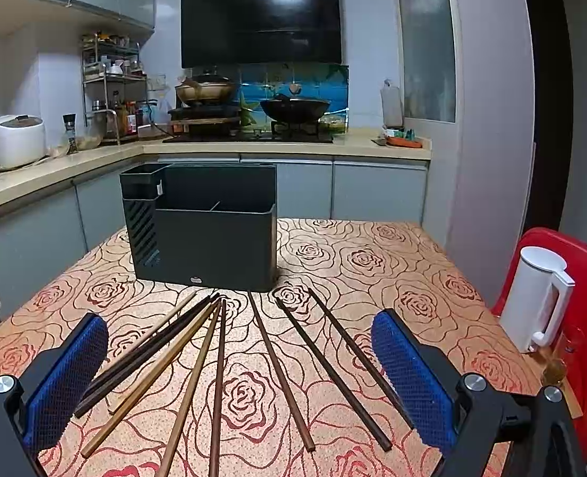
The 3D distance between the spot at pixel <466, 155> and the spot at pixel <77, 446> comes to one thousand ninety-five millimetres.
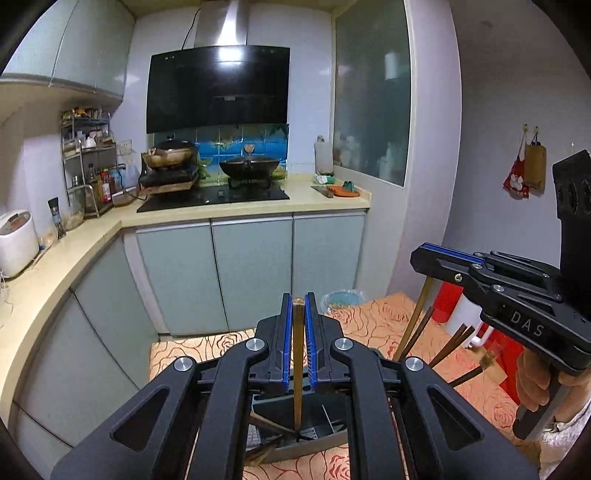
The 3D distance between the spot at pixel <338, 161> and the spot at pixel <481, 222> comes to one thousand four hundred sixty-nine millimetres.
